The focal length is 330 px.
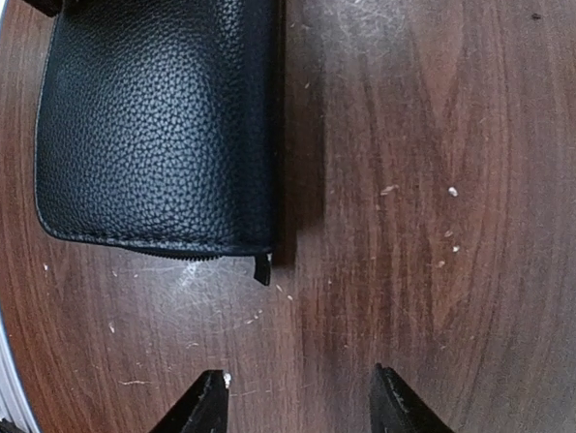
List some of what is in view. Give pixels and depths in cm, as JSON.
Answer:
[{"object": "bare bench", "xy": [413, 173], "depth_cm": 11.3}]

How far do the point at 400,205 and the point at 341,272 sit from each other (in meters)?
0.03

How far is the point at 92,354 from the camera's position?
0.490 feet

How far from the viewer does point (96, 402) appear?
0.15 m

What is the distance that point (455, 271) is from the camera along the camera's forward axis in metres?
0.11

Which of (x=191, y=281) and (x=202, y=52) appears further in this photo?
(x=191, y=281)

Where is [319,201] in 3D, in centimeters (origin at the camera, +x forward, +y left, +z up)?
(12.0, -1.2, 0.5)

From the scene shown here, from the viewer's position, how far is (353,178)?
117mm

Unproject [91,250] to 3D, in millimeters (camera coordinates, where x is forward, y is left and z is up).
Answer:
(141, 96, -17)

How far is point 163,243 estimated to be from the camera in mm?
98

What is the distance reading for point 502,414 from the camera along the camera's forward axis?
0.11 meters

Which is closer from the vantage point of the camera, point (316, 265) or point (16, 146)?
point (316, 265)

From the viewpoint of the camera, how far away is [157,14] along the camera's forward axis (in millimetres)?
90

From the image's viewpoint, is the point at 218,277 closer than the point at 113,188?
No

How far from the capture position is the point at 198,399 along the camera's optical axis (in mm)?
75

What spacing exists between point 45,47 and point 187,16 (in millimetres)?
125

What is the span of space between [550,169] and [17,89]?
282mm

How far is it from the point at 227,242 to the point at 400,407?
0.07 m
